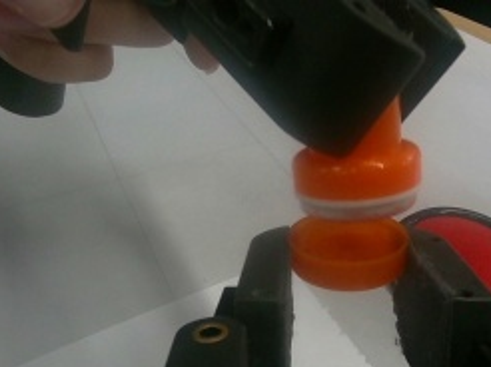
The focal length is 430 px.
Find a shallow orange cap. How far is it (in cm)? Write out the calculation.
Location: (350, 254)
Opposite edges: (291, 253), (405, 256)
Size in pixels = sqrt((405 - 291)^2 + (256 - 253)^2) = 114 px
Physical size ≈ 2.3 cm
Distance = focal length * physical size / size in pixels = 430 * 2.3 / 114 = 8.7 cm
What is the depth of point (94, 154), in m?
0.274
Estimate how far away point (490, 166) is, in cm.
28.0
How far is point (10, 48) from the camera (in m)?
0.119
